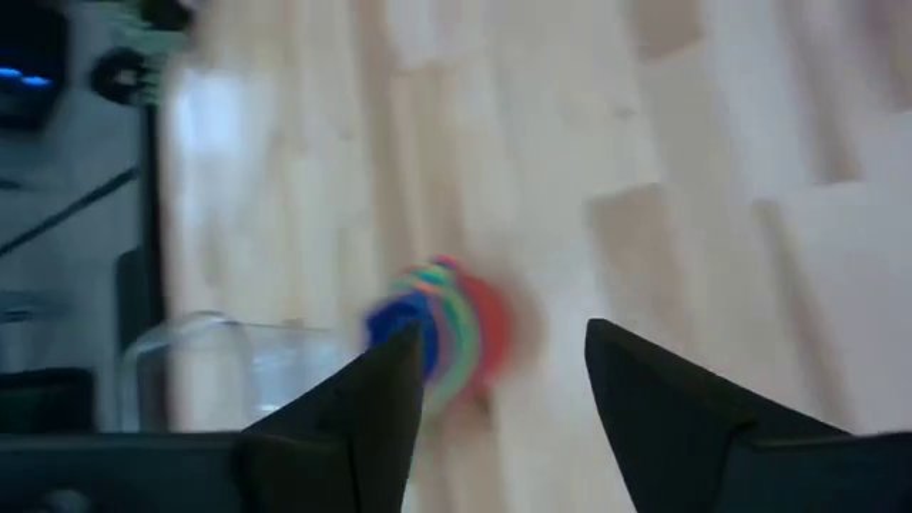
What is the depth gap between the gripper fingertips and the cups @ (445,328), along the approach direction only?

13.9 cm

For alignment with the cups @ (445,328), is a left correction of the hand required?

Yes

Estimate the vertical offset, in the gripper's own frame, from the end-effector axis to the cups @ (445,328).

Down by 7.1 cm

